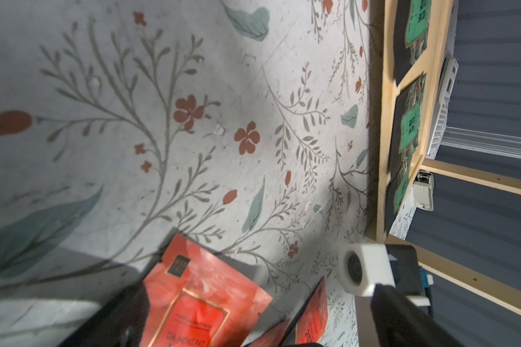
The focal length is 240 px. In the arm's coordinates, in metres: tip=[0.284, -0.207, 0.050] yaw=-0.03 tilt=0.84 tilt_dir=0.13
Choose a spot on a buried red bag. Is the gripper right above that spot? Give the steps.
Buried red bag: at (208, 305)
Going straight down, the gripper lands at: (205, 255)
Error right in the image ≈ -0.002 m
Error up in the image ≈ -0.026 m
Image right, in the arm's axes = (cos(yaw), sin(yaw)) = (cos(-0.03), sin(-0.03)) = (1.000, -0.030)
Image up, in the arm's axes = (-sin(yaw), cos(yaw)) = (0.030, 1.000)
Move = error right × image right + error up × image up = -0.002 × (1.000, -0.030) + (-0.026) × (0.030, 1.000) = (-0.003, -0.026) m
Target = tip + move = (0.284, -0.207) + (-0.003, -0.026) = (0.281, -0.233) m
Length of the move = √((-0.003)² + (-0.026)²) = 0.026 m
Lined up (within 0.02 m)? 0.026 ≥ 0.02, so no
